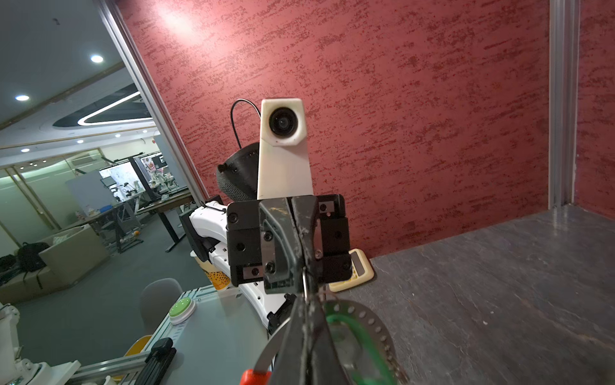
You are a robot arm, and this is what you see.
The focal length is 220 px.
Question: What distance separates the surface at column 511, row 212 from the camera?
1: 66.6 cm
2: 45.1 cm
3: 30.5 cm
4: 20.6 cm
Answer: 1

Question: Find the depth of the surface at column 447, row 247.
1: 61.2 cm
2: 33.2 cm
Answer: 1

Question: How far does the surface at column 180, row 135 lie from the point of view of this shot?
1: 65.2 cm
2: 208.4 cm
3: 116.6 cm
4: 372.7 cm
Answer: 1

Question: What's the distance from my viewpoint to the surface at column 190, row 57?
1: 38.0 cm
2: 24.7 cm
3: 16.1 cm
4: 58.4 cm
Answer: 4

Question: I want to know how far the surface at column 512, row 20 is from the camera.
1: 96.8 cm
2: 51.6 cm
Answer: 2

Question: does the surface at column 510, row 270 exceed 75 cm in distance from the camera
1: Yes
2: No
Answer: 2

